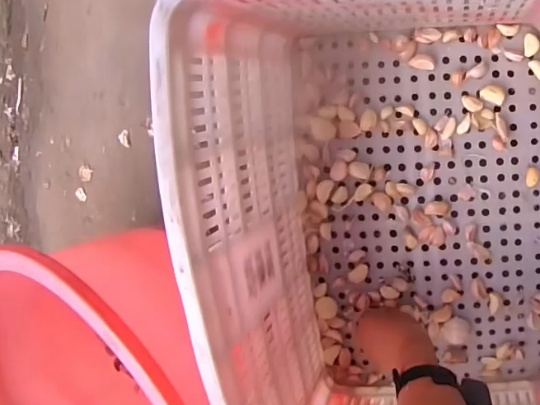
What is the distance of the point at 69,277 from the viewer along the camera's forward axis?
1.553ft

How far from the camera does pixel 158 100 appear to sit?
38.8 cm

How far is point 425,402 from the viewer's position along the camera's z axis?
0.446 m

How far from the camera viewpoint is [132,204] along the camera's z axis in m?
0.822

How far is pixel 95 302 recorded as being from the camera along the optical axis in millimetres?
457

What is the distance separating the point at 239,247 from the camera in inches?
19.50

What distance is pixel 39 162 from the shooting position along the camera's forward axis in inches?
35.46

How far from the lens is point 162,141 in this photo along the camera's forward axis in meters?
0.393
